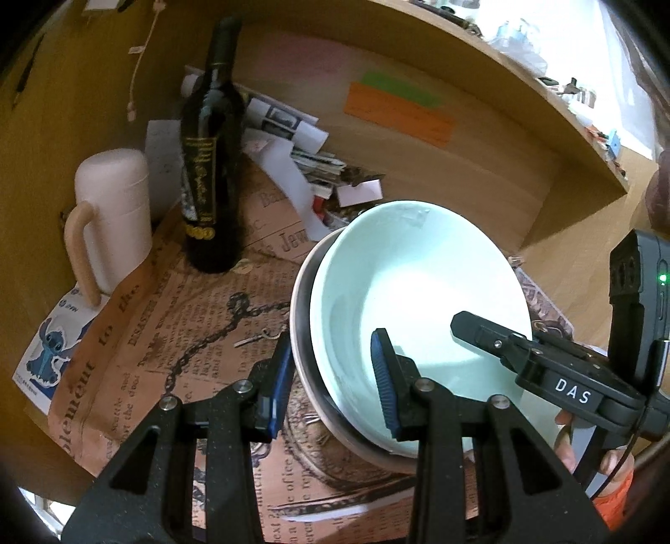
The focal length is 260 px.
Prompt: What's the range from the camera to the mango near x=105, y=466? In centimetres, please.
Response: Mango not found

Prompt: The newsprint near x=167, y=334 closer than 40cm to the lens?
Response: Yes

